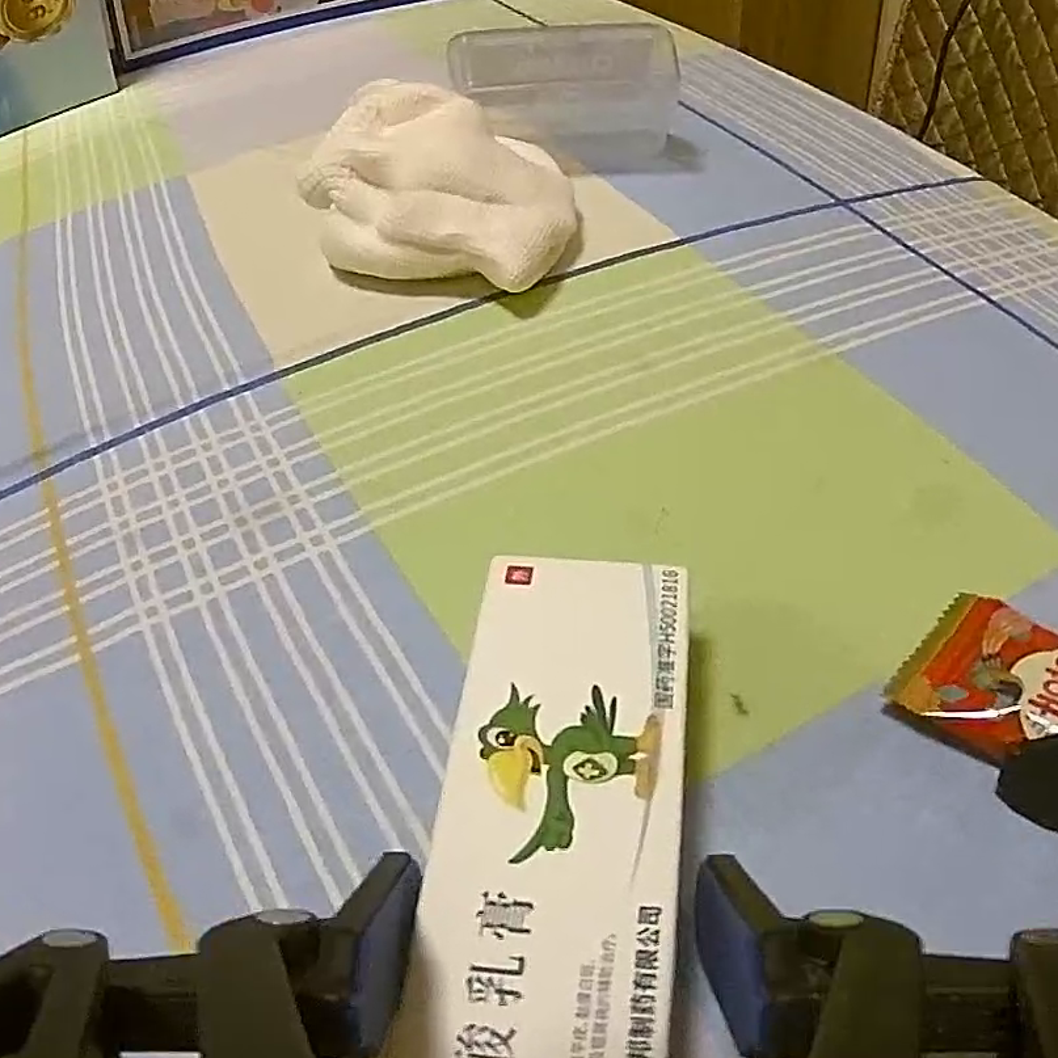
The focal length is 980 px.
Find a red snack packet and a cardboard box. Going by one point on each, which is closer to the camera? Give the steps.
Red snack packet: pixel (993, 678), depth ≈ 18.1 cm
Cardboard box: pixel (534, 1016), depth ≈ 12.9 cm
Compare the depths: 12.9 < 18.1
Closer to the camera: cardboard box
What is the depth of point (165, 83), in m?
0.45
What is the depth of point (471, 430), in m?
0.25
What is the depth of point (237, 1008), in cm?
8.1
